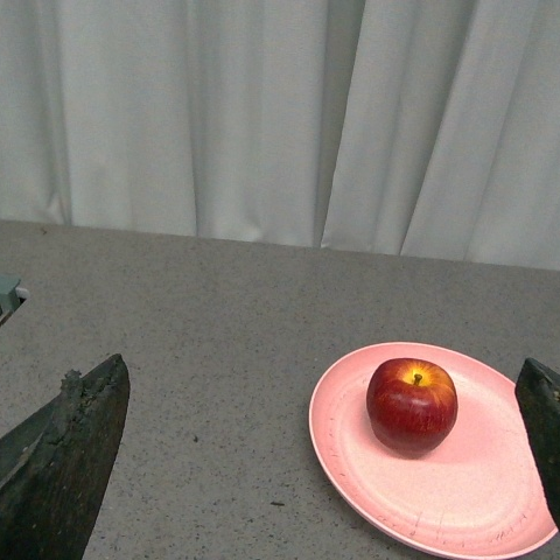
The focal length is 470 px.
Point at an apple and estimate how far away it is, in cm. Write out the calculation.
Location: (412, 397)
Opposite edges: (412, 358), (412, 455)
Span in pixels = 455 - 358 = 97 px
Physical span ≈ 8.3 cm
Distance = focal length * physical span / span in pixels = 470 * 8.3 / 97 = 40.2 cm
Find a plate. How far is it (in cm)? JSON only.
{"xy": [469, 501], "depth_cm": 38.2}
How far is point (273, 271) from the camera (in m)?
0.679
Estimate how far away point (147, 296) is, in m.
0.607
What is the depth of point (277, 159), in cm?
67.6
